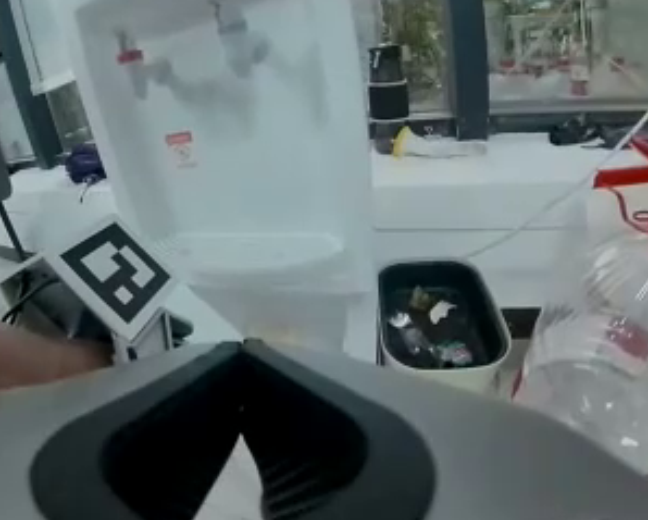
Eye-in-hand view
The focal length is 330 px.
**Is the spot at (490, 66) at a shallower depth than the spot at (270, 201)? (Y/N)**
N.

**Are the camera and the spot at (483, 94) separated by more than 100 centimetres? (Y/N)**
N.

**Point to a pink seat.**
Not in this picture.

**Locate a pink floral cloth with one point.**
Not found.

**Which is the more distant of the small bin and the spot at (351, 331)?**
The small bin.

